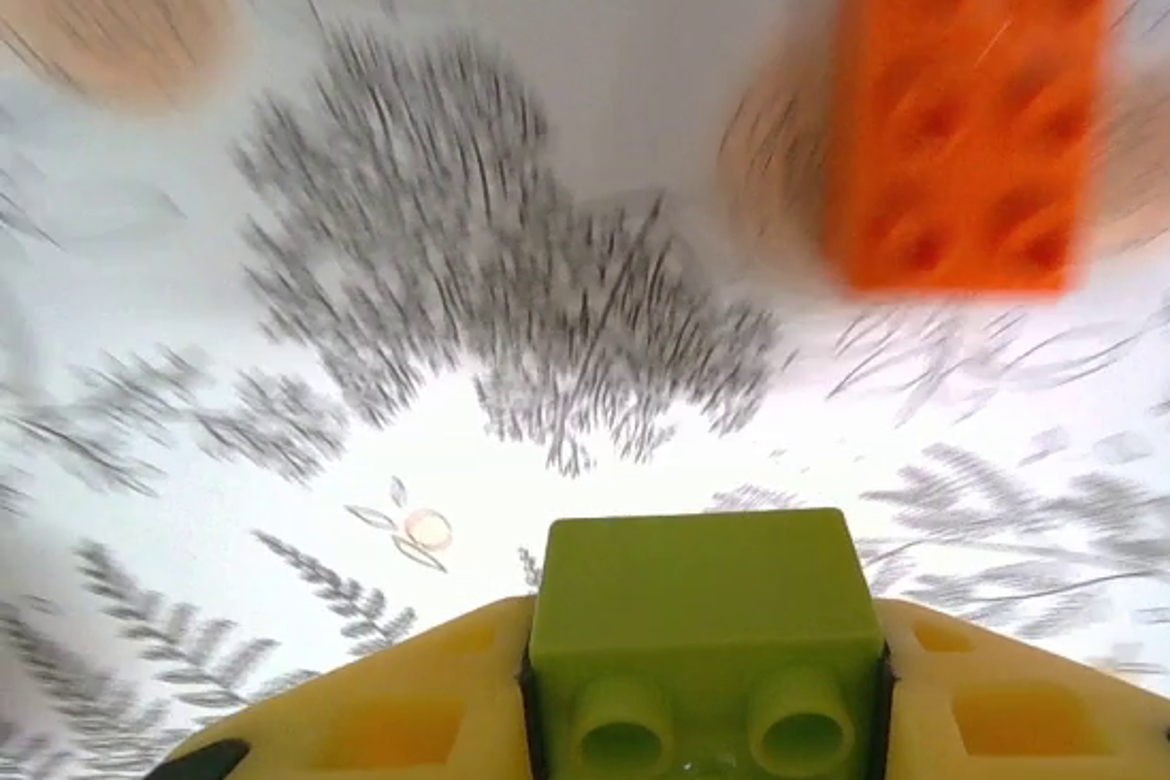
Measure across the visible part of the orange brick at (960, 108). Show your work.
Actual size ~ 3.3 cm
Opposite edges: (835, 98), (1094, 119)
Size in the image = sqrt((1094 - 835)**2 + (119 - 98)**2) = 260 px
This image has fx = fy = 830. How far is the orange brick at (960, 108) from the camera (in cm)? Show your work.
Distance = focal length * actual size / size in the image = 830 * 3.3 / 260 = 10.5 cm
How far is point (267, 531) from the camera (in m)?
0.138
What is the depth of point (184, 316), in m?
0.127
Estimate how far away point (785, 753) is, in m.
0.077
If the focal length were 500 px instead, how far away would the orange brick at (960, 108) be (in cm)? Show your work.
Distance = focal length * actual size / size in the image = 500 * 3.3 / 260 = 6.3 cm
